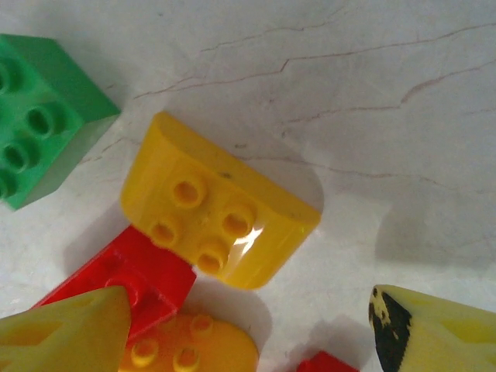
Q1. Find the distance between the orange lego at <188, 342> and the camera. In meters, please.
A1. 0.116

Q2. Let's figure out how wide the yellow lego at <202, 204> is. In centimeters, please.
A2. 3.5

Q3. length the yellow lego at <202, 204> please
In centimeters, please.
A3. 5.7

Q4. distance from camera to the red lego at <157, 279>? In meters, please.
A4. 0.101

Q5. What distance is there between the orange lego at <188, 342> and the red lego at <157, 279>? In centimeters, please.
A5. 3.4

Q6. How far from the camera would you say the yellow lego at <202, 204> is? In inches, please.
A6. 3.5

